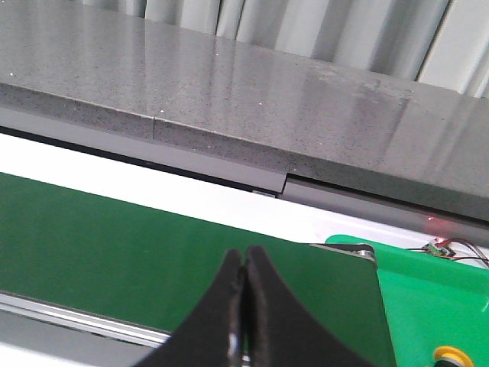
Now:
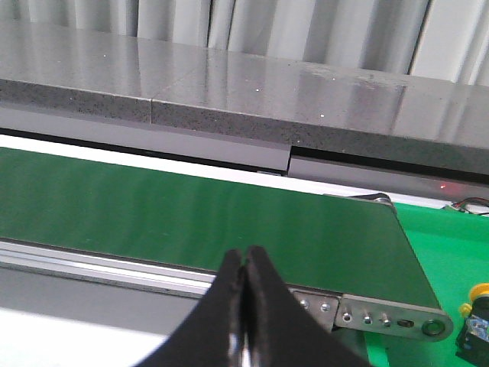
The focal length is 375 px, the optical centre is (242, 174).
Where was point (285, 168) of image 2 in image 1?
[280, 190]
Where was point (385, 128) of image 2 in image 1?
[380, 162]
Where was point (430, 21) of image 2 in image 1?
[445, 28]
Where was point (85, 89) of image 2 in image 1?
[89, 100]
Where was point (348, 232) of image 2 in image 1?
[328, 293]
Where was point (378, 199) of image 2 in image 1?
[362, 252]
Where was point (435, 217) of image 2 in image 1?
[413, 261]
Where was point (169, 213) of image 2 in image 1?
[162, 264]
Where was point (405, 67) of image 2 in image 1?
[413, 72]
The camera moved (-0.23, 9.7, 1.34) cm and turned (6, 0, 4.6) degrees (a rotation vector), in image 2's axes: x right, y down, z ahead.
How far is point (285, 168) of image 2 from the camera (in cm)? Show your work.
Match in image 1: (280, 190)
Lens distortion: small
Without the rotation = (280, 190) rotated by (-6, 0, -4.6) degrees = (283, 226)
Shift in y = 226 - 168 = 58 px
Pixels from centre = 226 - 174 = 52 px
Depth = (focal length * move down - pixels from centre * move ahead) / shift = (375 * 9.7 - 52 * 1.34) / 58 = (3637.5 - 69.68) / 58 = 3567.82 / 58 = 61.5 cm
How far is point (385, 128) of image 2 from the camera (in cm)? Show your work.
Match in image 1: (380, 162)
Lens distortion: small
Without the rotation = (380, 162) rotated by (-6, 0, -4.6) degrees = (380, 190)
Shift in y = 190 - 128 = 62 px
Pixels from centre = 190 - 174 = 16 px
Depth = (focal length * move down - pixels from centre * move ahead) / shift = (375 * 9.7 - 16 * 1.34) / 62 = (3637.5 - 21.44) / 62 = 3616.06 / 62 = 58.3 cm
